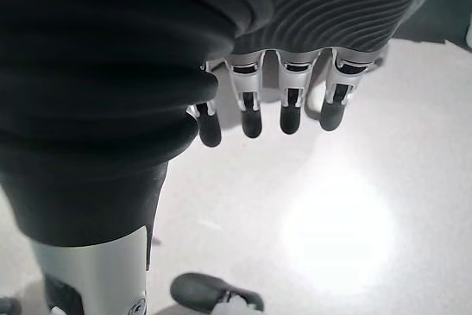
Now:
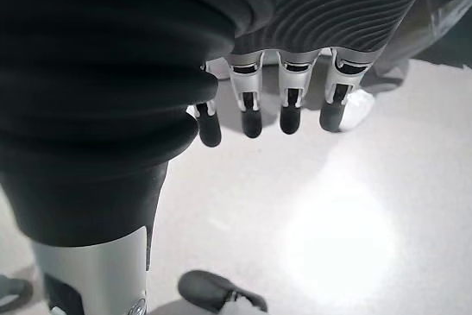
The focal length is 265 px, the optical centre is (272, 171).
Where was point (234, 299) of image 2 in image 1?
[227, 300]
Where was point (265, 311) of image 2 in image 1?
[260, 308]
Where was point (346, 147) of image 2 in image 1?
[335, 135]
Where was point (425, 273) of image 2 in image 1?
[422, 254]
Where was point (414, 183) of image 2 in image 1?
[404, 165]
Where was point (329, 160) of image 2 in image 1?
[316, 149]
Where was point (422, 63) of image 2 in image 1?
[403, 41]
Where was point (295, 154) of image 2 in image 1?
[281, 145]
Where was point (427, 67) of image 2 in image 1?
[408, 45]
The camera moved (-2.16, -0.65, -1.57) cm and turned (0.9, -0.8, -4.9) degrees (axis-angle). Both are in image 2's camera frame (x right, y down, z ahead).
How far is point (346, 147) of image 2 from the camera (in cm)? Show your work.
In image 1: (335, 135)
Lens distortion: small
With the camera's turn undone = (335, 135) rotated by (-0.9, 0.8, 4.9) degrees = (341, 145)
Disparity in x = 341 - 346 = -5 px, too small to triangulate
Depth ≈ 63.9 cm
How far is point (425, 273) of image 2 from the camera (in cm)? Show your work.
In image 1: (422, 254)
Lens distortion: small
With the camera's turn undone = (422, 254) rotated by (-0.9, 0.8, 4.9) degrees = (420, 272)
Disparity in x = 420 - 425 = -5 px, too small to triangulate
Depth ≈ 58.4 cm
